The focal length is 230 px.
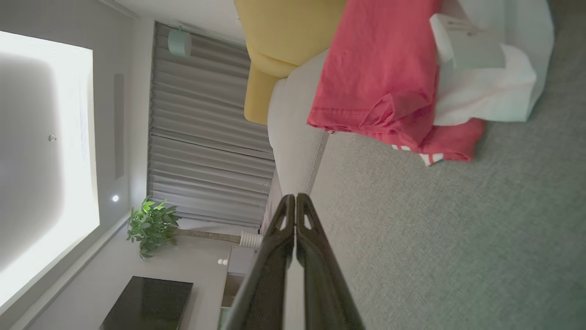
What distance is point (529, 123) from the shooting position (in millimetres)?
105

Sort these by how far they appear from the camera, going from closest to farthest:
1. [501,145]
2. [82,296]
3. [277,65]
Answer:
[501,145] → [277,65] → [82,296]

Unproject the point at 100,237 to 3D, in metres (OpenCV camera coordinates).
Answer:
(-2.668, 0.743, 3.042)

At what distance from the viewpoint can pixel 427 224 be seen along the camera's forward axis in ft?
0.494

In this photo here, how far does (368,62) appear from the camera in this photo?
179 mm

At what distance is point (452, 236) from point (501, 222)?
0.092 feet

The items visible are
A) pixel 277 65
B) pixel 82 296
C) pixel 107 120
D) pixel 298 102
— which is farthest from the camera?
pixel 107 120

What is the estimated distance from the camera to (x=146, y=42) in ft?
9.738

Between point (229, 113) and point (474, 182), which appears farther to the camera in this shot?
point (229, 113)

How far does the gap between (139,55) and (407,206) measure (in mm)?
3994

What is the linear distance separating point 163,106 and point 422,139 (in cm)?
391.4

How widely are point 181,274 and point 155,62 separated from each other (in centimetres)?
291.0

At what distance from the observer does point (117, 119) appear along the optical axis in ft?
10.036

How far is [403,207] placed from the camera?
0.173 metres

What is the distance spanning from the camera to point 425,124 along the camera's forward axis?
14.7 centimetres

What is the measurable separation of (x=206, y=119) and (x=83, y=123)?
1480mm

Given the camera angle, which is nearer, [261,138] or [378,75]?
[378,75]

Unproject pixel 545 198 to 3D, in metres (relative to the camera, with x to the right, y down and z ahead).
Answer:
(0.112, 0.007, 0.096)

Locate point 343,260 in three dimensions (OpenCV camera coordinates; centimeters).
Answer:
(5.3, 8.2, 24.2)

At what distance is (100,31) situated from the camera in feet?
7.988

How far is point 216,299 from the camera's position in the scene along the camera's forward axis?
2697 millimetres

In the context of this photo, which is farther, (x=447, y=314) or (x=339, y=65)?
(x=339, y=65)

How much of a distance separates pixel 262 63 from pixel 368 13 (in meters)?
1.725
